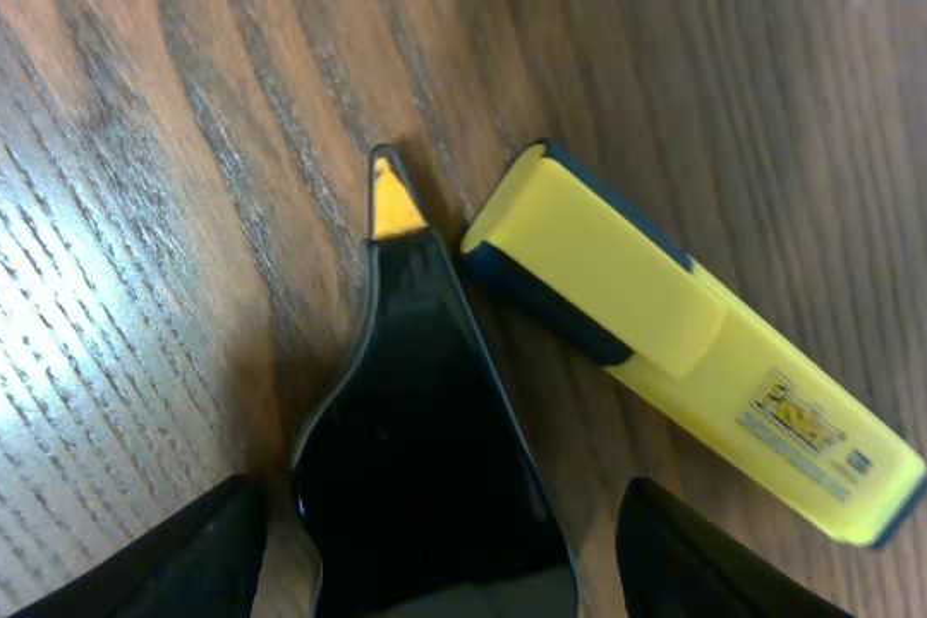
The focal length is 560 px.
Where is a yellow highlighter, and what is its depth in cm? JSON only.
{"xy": [563, 249], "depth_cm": 8.4}
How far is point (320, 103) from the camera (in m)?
0.09
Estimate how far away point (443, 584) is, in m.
0.09
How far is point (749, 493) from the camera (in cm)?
12.3
